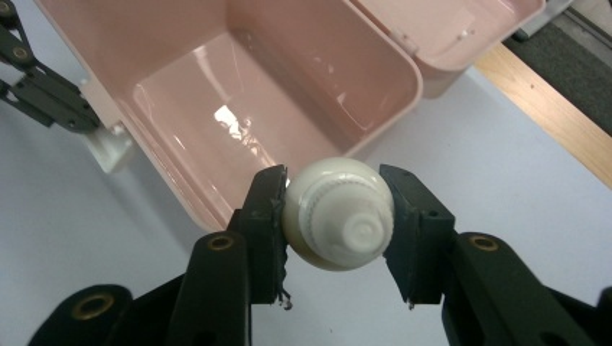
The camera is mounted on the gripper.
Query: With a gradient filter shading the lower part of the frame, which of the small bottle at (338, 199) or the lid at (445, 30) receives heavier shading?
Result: the small bottle
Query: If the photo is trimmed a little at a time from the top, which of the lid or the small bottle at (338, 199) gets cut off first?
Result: the lid
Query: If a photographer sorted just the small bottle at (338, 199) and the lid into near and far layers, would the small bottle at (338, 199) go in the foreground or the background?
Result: the foreground
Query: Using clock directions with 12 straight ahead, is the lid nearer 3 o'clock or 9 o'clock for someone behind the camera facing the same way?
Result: 3 o'clock
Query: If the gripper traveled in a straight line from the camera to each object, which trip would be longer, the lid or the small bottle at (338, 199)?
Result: the lid
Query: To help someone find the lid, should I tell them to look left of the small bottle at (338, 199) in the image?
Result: no
